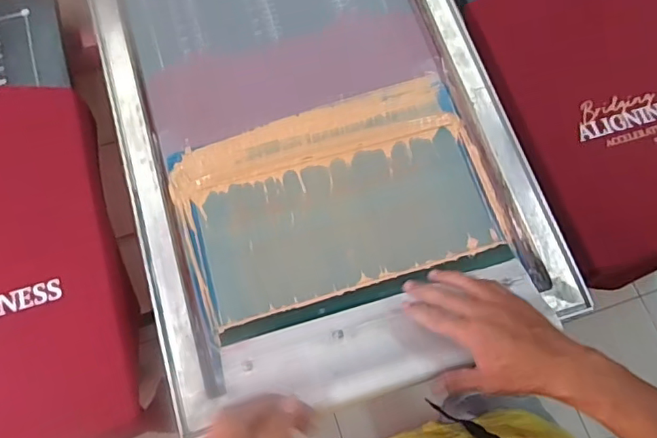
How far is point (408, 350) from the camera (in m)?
0.55
